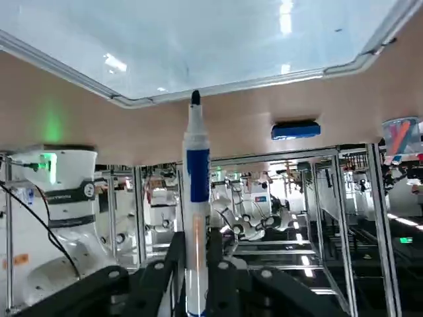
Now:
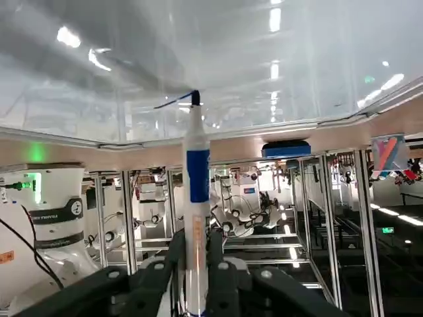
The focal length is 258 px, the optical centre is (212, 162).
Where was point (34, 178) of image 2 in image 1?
[49, 159]
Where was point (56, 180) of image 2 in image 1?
[70, 161]
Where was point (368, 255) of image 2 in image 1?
[383, 252]
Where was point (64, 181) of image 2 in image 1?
[78, 163]
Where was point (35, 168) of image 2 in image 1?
[51, 149]
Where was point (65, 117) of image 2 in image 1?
[81, 34]
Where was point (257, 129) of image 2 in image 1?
[263, 80]
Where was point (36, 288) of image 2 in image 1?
[49, 266]
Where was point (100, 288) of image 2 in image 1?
on the gripper
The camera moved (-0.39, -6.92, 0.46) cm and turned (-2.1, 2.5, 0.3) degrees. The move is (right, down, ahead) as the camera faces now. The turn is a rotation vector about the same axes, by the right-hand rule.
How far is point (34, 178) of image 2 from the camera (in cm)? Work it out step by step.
Match in image 1: (49, 159)
Lens distortion: small
Corrected for the turn = (49, 159) rotated by (2.1, -2.5, -0.3) degrees = (33, 150)
Shift in y = 150 - 178 = -28 px
Pixels from centre = 150 - 162 = -12 px
Depth = (focal length * move down - pixels from centre * move ahead) / shift = (258 * (-6.92) - (-12) * 0.46) / (-28) = (-1785.36 - (-5.52)) / (-28) = -1779.84 / (-28) = 63.6 cm
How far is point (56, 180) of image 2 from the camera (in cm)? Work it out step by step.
Match in image 1: (70, 161)
Lens distortion: small
Corrected for the turn = (70, 161) rotated by (2.1, -2.5, -0.3) degrees = (55, 152)
Shift in y = 152 - 180 = -28 px
Pixels from centre = 152 - 162 = -10 px
Depth = (focal length * move down - pixels from centre * move ahead) / shift = (258 * (-6.92) - (-10) * 0.46) / (-28) = (-1785.36 - (-4.6)) / (-28) = -1780.76 / (-28) = 63.6 cm
